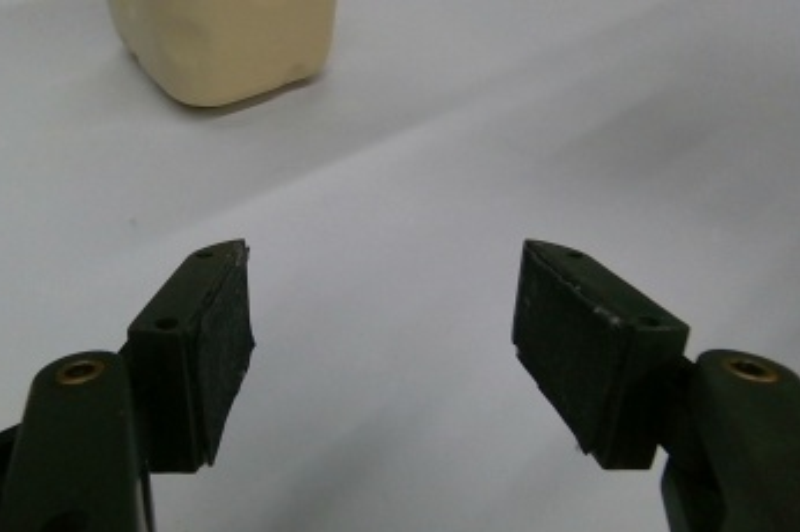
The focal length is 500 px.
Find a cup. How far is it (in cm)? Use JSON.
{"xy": [225, 45], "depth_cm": 19.1}
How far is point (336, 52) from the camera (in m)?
0.258
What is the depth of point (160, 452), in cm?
7.5
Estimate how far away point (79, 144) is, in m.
0.196
